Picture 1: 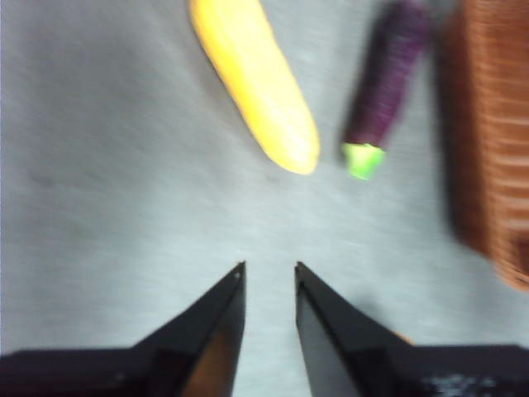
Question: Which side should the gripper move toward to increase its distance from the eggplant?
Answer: left

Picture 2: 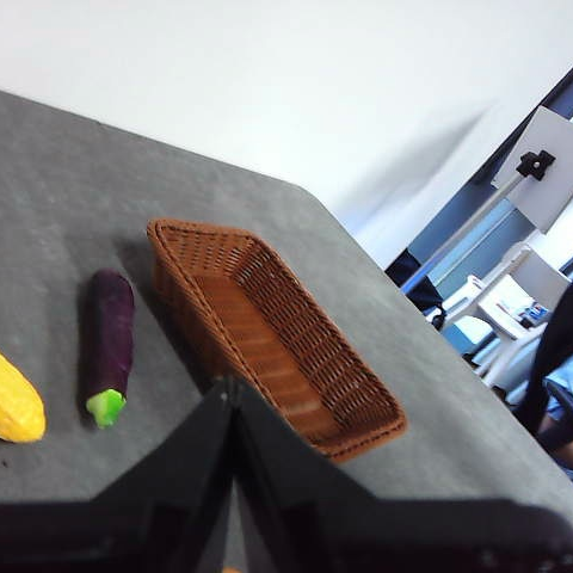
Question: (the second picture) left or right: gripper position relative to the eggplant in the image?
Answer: right

